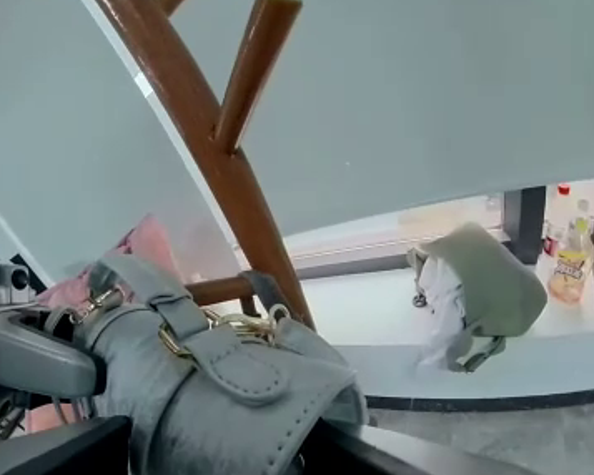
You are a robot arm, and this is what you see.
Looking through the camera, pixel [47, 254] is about 43.7 in away.
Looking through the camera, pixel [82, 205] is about 33.0 in away.
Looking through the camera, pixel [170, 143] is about 26.1 in away.
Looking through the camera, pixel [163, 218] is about 31.5 in away.
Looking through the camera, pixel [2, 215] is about 40.2 in away.
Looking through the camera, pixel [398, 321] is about 25.8 in away.
